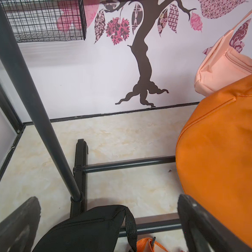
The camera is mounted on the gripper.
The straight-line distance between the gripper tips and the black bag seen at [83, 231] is 26.2 cm.
